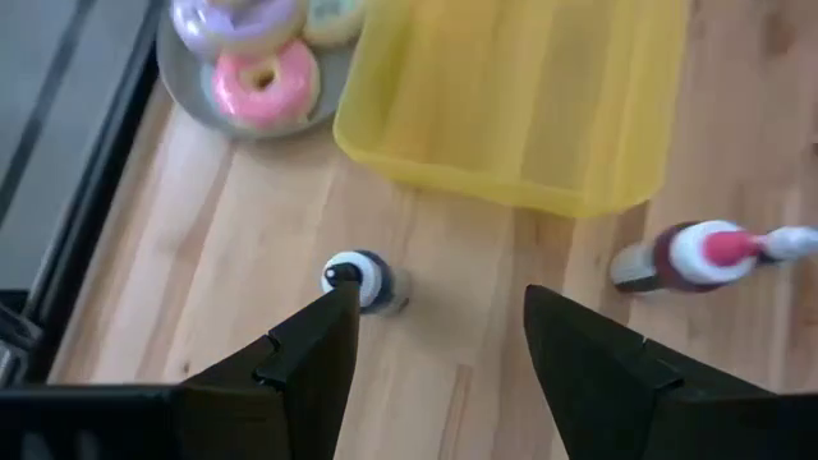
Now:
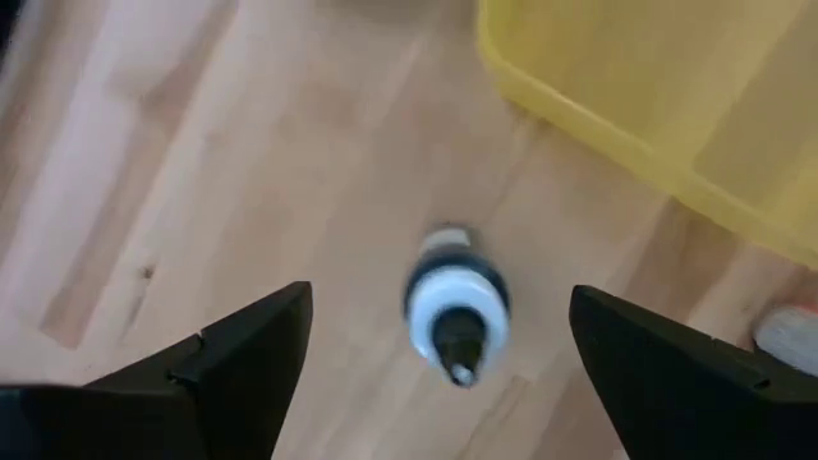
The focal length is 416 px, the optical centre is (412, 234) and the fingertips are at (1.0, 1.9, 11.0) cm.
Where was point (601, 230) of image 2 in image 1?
[479, 243]
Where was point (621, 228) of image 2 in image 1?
[491, 236]
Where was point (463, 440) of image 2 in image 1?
[441, 425]
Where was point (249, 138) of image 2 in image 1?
[243, 254]
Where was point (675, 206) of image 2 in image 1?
[520, 212]
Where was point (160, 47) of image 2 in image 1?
[185, 217]
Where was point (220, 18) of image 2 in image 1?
[217, 191]
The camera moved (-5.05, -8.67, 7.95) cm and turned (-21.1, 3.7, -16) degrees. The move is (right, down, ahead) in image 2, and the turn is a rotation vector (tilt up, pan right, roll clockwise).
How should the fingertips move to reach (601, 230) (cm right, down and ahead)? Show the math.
Match in image 1: (479, 243)
Lens distortion: small
With the camera's turn undone = (479, 243) rotated by (21.1, -3.7, 16) degrees = (471, 102)
Disparity in x = 471 − 601 = -130 px
Pixels from centre = 471 − 412 = 59 px
Depth = (focal length × move right − pixels from centre × move ahead) ÷ disparity = (416 × (-5.05) − 59 × 7.95) ÷ (-130) = (-2100.8 − 469.05) ÷ (-130) = -2569.85 ÷ (-130) = 19.8 cm
Right of the camera = (x − centre x) × depth ÷ focal length = (601 − 412) × 19.8 ÷ 416 = 9.0 cm
Down from the camera = (y − centre y) × depth ÷ focal length = (230 − 234) × 19.8 ÷ 416 = -0.2 cm
From the fingertips = (right, down, depth) − fingertips = (9.0, -0.2, 19.8) − (1.0, 1.9, 11.0) = (8.0, -2.1, 8.8) cm
Between the fingers? no
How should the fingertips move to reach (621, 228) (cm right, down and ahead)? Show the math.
Match in image 1: (491, 236)
Lens distortion: small
With the camera's turn undone = (491, 236) rotated by (21.1, -3.7, 16) degrees = (486, 99)
Disparity in x = 486 − 621 = -135 px
Pixels from centre = 486 − 412 = 74 px
Depth = (focal length × move right − pixels from centre × move ahead) ÷ disparity = (416 × (-5.05) − 74 × 7.95) ÷ (-135) = (-2100.8 − 588.3) ÷ (-135) = -2689.1 ÷ (-135) = 19.9 cm
Right of the camera = (x − centre x) × depth ÷ focal length = (621 − 412) × 19.9 ÷ 416 = 10.0 cm
Down from the camera = (y − centre y) × depth ÷ focal length = (228 − 234) × 19.9 ÷ 416 = -0.3 cm
From the fingertips = (right, down, depth) − fingertips = (10.0, -0.3, 19.9) − (1.0, 1.9, 11.0) = (9.0, -2.2, 8.9) cm
Between the fingers? no
